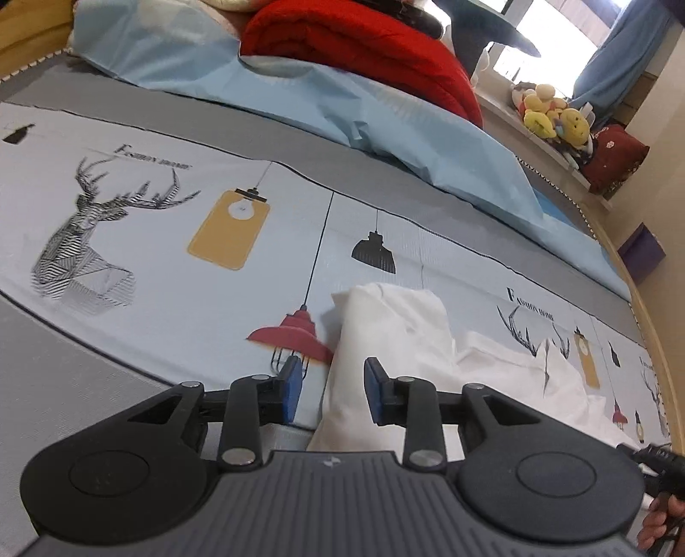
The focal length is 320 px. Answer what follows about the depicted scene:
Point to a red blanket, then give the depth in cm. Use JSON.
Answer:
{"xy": [364, 52], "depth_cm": 49.9}

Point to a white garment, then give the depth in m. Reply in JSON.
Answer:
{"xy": [397, 342], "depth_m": 0.263}

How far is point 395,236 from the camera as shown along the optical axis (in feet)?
1.41

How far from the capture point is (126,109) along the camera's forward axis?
402 millimetres

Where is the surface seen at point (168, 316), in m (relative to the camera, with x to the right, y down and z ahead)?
(-0.141, 0.025, 0.244)

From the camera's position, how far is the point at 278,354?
0.26m

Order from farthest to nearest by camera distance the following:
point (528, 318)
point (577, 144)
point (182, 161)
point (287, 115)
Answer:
point (577, 144) → point (287, 115) → point (528, 318) → point (182, 161)

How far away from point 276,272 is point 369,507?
0.28m

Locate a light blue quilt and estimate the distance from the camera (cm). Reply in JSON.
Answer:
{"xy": [342, 107], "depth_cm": 53.7}

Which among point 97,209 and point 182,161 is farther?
point 182,161

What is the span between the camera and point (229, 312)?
269 millimetres

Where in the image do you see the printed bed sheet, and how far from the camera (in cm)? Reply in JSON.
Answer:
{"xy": [180, 300], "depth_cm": 25.8}

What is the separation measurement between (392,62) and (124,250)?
1.873 ft

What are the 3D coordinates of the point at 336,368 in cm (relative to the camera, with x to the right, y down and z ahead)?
(0.2, 6.5, 24.7)

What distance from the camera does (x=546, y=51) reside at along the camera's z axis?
4.122 ft

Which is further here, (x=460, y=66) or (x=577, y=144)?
(x=577, y=144)

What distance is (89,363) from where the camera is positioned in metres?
0.19

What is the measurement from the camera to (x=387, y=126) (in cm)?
54.1

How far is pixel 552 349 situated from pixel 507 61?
2.00 meters

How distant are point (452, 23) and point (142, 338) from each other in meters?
0.94

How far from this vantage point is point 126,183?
0.31 meters
